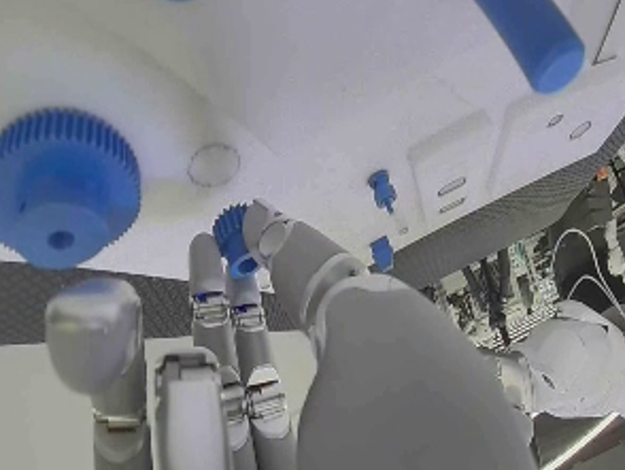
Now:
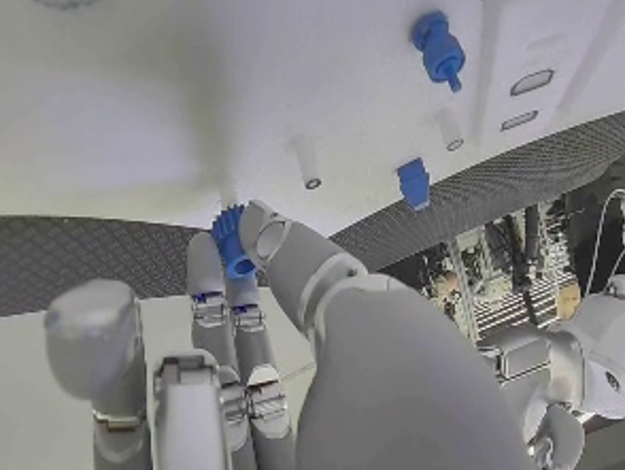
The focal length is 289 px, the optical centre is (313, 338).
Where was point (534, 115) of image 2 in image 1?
[463, 200]
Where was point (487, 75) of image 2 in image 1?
[418, 190]
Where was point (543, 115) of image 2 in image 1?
[470, 198]
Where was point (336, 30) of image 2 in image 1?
[323, 192]
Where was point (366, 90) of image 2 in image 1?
[341, 211]
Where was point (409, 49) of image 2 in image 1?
[364, 190]
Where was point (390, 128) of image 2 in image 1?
[359, 226]
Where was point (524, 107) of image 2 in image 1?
[452, 198]
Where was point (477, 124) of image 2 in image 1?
[421, 213]
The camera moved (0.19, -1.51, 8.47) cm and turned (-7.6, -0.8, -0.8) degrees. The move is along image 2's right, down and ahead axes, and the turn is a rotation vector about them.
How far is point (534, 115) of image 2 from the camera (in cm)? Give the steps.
Same point in image 1: (463, 200)
Lens distortion: too large to triangulate
Depth ≈ 13.0 cm
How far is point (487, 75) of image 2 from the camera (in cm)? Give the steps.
Same point in image 1: (418, 190)
Lens distortion: too large to triangulate
Depth ≈ 9.6 cm
